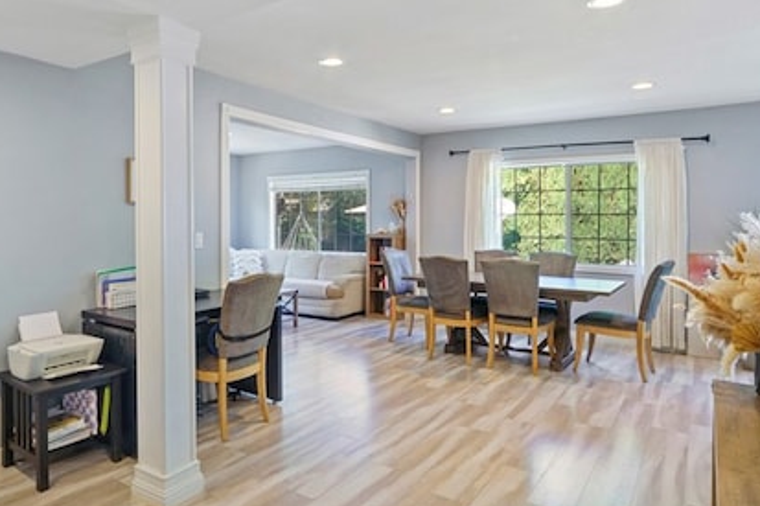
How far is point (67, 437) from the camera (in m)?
2.846
